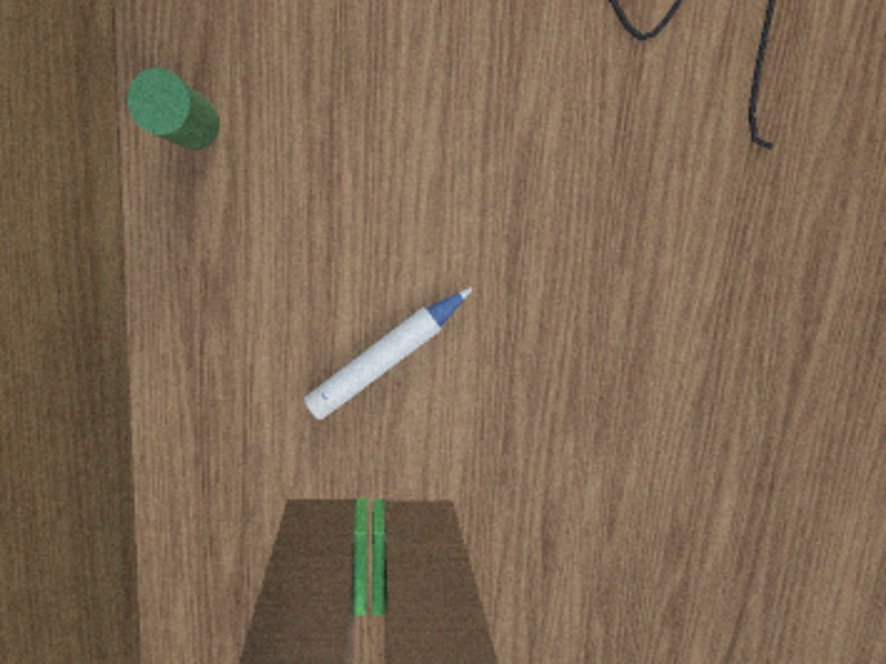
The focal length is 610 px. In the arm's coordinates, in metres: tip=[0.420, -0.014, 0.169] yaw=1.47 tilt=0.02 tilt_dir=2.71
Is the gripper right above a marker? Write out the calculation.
Marker: pixel (383, 355)
Going straight down, the gripper lands at: (368, 337)
Offset right in the picture ≈ 0.008 m
Offset up in the picture ≈ -0.007 m
Picture right, in the arm's axes = (cos(yaw), sin(yaw)) = (cos(1.47), sin(1.47)) = (0.101, 0.995)
Picture up, in the arm's axes = (-sin(yaw), cos(yaw)) = (-0.995, 0.101)
Move = offset right · picture right + offset up · picture up = 0.008 · (0.101, 0.995) + (-0.007) · (-0.995, 0.101) = (0.008, 0.007) m
Goal = tip + move = (0.420, -0.014) + (0.008, 0.007) = (0.428, -0.007) m
Length of the move = √(0.008² + 0.007²) = 0.011 m
Lined up (within 0.02 m)? 0.011 < 0.02, so yes
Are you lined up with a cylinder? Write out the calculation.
Cylinder: pixel (173, 108)
Going straight down, the gripper lands at: (368, 337)
Offset right in the picture ≈ -0.088 m
Offset up in the picture ≈ 0.113 m
Picture right, in the arm's axes = (cos(yaw), sin(yaw)) = (cos(1.47), sin(1.47)) = (0.101, 0.995)
Picture up, in the arm's axes = (-sin(yaw), cos(yaw)) = (-0.995, 0.101)
Move = offset right · picture right + offset up · picture up = -0.088 · (0.101, 0.995) + 0.113 · (-0.995, 0.101) = (-0.121, -0.076) m
Goal = tip + move = (0.420, -0.014) + (-0.121, -0.076) = (0.299, -0.090) m
Length of the move = √((-0.121)² + (-0.076)²) = 0.143 m
Lined up (within 0.02 m)? 0.143 ≥ 0.02, so no
